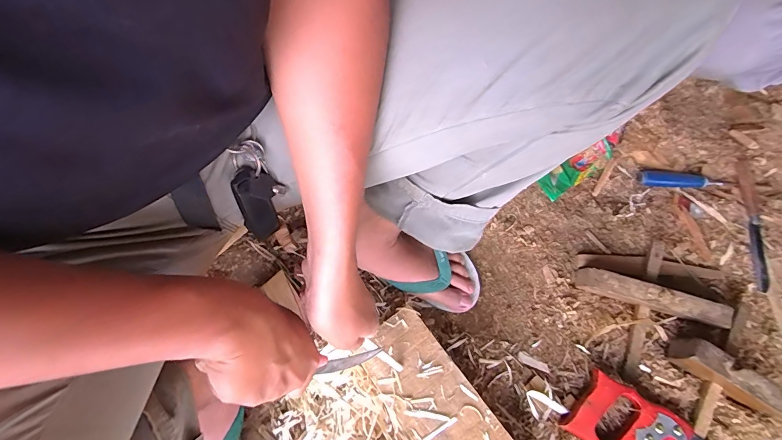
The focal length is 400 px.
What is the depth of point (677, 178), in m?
0.64
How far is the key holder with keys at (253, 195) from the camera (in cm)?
36.2
